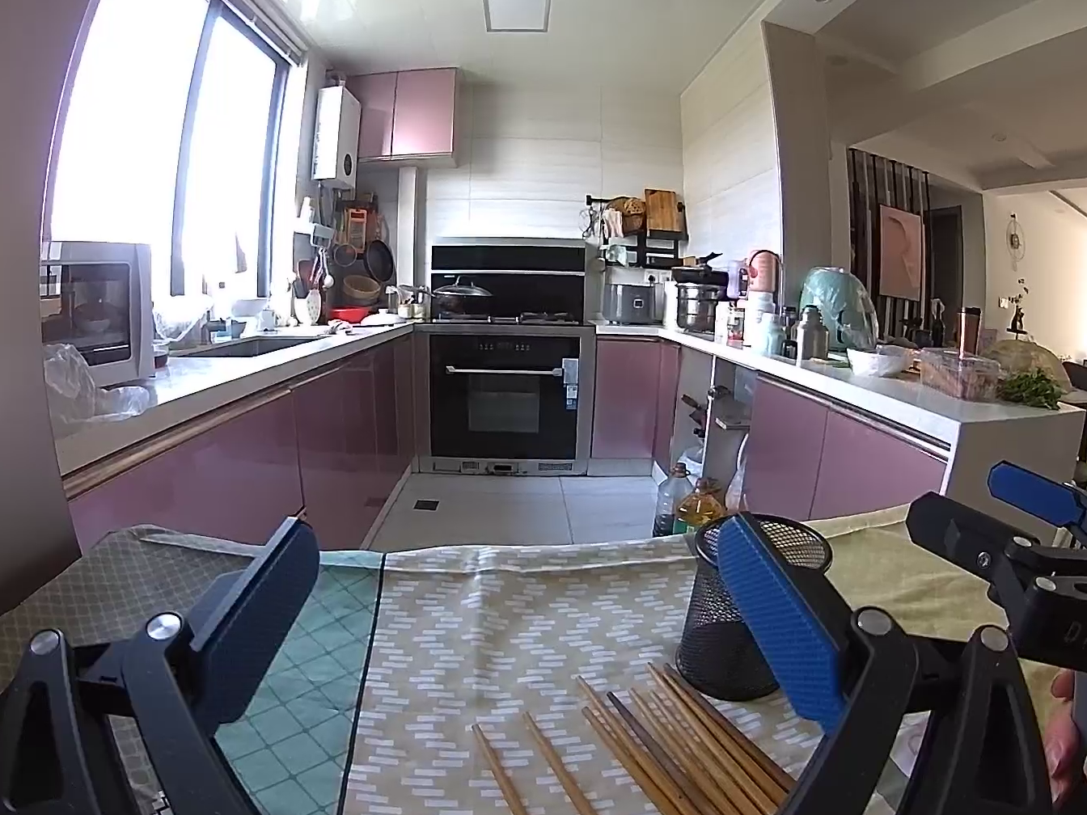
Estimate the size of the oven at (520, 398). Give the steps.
Physical size ≈ 87.4 cm
Edges: (419, 396), (592, 401)
Size in pixels = √((592 - 419)² + (401 - 396)²) = 173 px
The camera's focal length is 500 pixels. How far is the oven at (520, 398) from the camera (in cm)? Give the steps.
Distance from the camera = focal length × physical size / size in pixels = 500 × 87.4 / 173 = 252.6 cm
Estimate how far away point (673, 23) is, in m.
1.835
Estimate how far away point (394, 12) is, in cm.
181.2
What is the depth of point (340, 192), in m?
2.613
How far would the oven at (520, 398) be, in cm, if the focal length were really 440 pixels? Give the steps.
Distance from the camera = focal length × physical size / size in pixels = 440 × 87.4 / 173 = 222.3 cm
